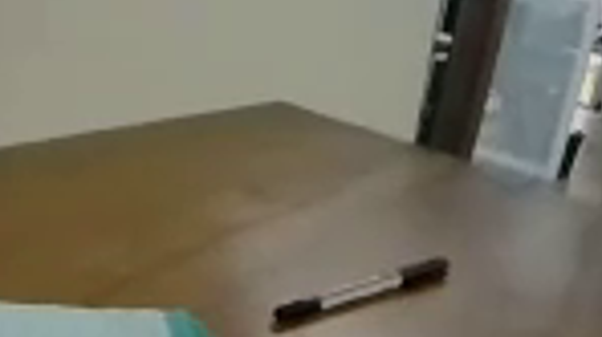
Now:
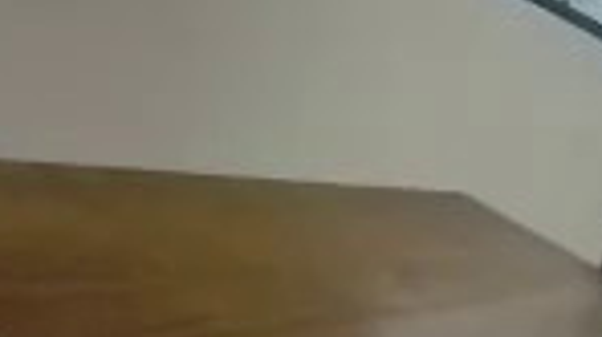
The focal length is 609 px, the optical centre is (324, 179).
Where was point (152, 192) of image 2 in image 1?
[7, 169]
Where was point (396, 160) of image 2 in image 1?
[216, 85]
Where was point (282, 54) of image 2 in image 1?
[94, 11]
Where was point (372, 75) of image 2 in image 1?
[179, 12]
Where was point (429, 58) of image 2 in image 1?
out of view
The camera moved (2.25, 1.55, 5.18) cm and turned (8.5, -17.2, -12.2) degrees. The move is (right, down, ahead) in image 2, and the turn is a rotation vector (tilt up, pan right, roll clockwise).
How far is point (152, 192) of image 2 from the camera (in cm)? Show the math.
Match in image 1: (7, 169)
Lens distortion: too large to triangulate
Estimated depth: about 44.3 cm
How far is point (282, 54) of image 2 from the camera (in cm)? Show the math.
Match in image 1: (94, 11)
Lens distortion: too large to triangulate
Estimated depth: about 52.9 cm
